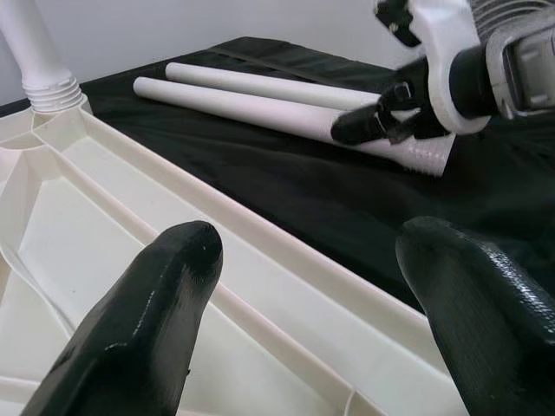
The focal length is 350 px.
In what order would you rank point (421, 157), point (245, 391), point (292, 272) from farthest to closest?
point (421, 157)
point (292, 272)
point (245, 391)

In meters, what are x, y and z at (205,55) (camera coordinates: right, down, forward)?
(-0.115, -0.236, 0.549)

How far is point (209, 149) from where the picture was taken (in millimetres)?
336

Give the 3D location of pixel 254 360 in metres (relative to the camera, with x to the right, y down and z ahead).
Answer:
(-0.012, 0.074, 0.169)

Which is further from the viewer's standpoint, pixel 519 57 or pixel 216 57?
pixel 216 57

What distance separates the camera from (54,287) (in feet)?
0.668

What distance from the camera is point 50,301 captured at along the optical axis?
0.196 meters

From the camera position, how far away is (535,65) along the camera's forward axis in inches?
7.66

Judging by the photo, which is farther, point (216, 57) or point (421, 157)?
point (216, 57)

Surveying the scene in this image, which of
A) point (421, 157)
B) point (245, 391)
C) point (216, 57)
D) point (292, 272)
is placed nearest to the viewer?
point (245, 391)

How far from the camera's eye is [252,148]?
13.35 inches

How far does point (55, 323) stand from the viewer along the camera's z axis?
185 mm

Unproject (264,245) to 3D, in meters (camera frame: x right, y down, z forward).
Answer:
(-0.009, 0.025, 0.226)

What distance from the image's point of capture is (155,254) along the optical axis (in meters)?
0.076

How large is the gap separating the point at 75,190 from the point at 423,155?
28.3 cm

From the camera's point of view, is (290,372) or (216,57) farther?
(216,57)

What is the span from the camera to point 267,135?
35.9 centimetres

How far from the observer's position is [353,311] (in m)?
0.191

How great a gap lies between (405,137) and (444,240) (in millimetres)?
207

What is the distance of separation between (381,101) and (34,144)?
29.9cm

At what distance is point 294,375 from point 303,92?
297 mm

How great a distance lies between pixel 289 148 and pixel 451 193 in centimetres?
14.7

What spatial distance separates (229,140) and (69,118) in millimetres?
151
